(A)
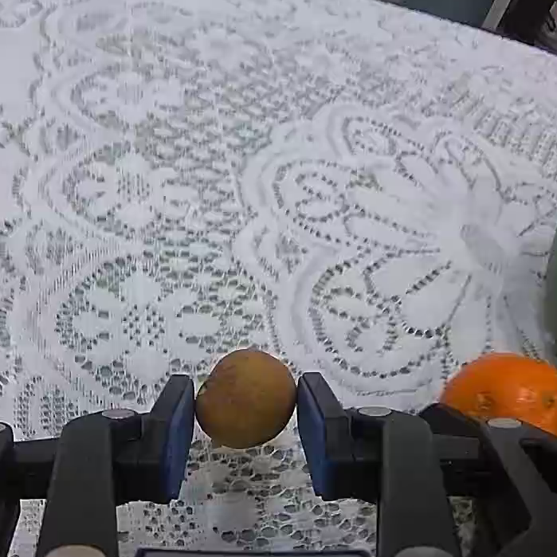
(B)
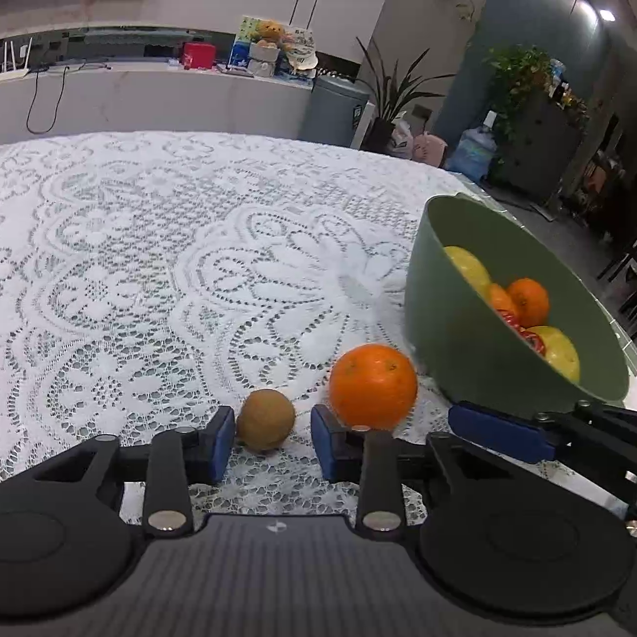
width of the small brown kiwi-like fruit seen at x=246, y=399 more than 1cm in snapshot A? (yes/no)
yes
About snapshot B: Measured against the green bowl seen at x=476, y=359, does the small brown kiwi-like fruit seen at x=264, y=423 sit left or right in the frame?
left
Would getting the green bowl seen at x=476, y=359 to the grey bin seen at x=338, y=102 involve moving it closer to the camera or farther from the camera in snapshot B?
farther
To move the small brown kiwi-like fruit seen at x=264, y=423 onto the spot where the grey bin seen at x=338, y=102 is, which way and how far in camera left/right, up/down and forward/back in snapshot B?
right by 27.0cm, up by 100.1cm, forward by 119.4cm
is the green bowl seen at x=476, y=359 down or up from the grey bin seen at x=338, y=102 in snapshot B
down
